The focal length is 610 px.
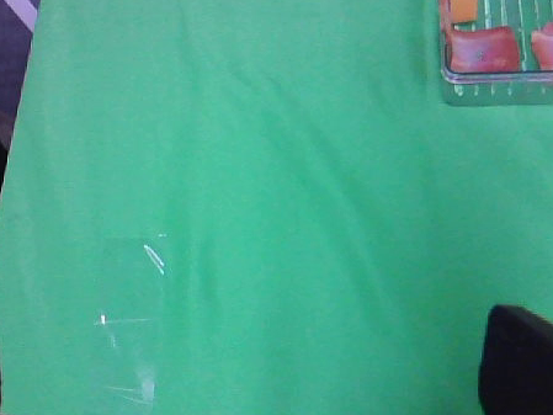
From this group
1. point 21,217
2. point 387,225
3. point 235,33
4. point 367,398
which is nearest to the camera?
point 367,398

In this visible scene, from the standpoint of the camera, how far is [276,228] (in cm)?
42.6

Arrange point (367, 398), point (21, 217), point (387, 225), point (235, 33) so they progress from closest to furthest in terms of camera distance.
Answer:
point (367, 398), point (387, 225), point (21, 217), point (235, 33)

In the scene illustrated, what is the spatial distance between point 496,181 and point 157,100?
0.255 metres

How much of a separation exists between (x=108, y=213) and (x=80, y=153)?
5.7cm

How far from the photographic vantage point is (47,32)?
19.88 inches

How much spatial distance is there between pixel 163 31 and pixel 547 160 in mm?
304

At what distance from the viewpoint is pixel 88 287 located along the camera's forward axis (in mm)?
428

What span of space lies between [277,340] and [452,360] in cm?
10.9

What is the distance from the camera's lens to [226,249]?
1.395 ft

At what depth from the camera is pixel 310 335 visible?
40.1 cm

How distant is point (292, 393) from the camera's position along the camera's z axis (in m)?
0.392

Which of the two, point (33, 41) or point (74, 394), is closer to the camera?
point (74, 394)

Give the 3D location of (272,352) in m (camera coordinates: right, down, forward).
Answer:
(-0.003, 0.095, 0.401)

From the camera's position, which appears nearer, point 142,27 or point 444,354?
point 444,354

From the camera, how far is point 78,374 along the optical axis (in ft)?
1.348

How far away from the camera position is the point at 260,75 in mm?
467

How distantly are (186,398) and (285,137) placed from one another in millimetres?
194

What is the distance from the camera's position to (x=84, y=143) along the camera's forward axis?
0.465 m

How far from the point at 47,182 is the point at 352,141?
0.233 metres

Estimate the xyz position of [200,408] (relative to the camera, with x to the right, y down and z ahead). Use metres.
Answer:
(-0.050, 0.130, 0.397)

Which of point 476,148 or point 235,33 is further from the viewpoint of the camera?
point 235,33

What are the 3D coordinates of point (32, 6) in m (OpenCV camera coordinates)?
(-0.239, -0.197, 0.582)
